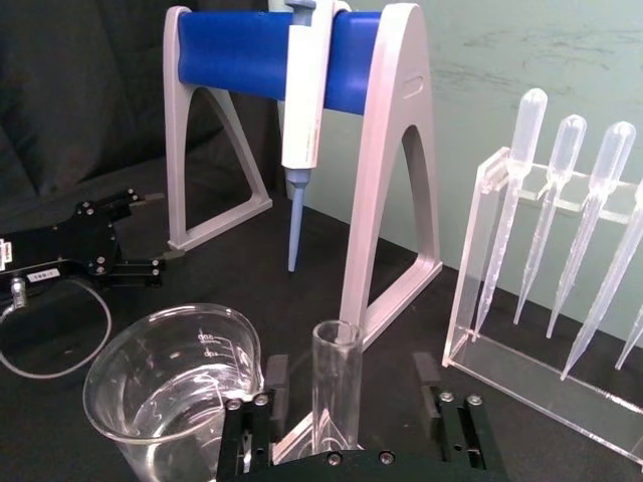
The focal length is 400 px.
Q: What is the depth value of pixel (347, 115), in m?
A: 0.879 metres
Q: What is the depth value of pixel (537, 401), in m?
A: 0.313 metres
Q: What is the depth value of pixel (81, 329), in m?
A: 0.420 metres
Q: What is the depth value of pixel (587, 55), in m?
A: 0.527 metres
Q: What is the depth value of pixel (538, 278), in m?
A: 0.753 metres
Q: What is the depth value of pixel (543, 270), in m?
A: 0.745 metres
